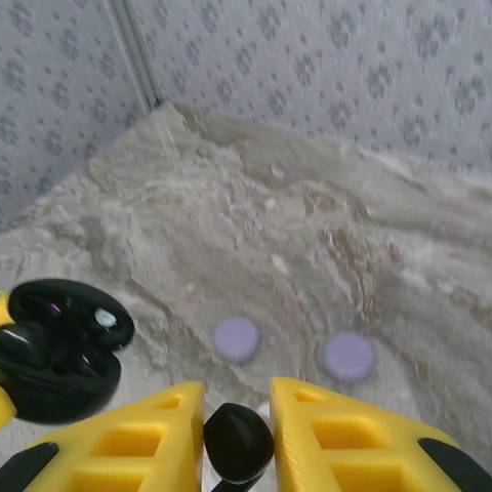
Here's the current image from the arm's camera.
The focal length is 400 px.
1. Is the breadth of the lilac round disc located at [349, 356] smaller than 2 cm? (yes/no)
no
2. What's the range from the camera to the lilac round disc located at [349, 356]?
15 in
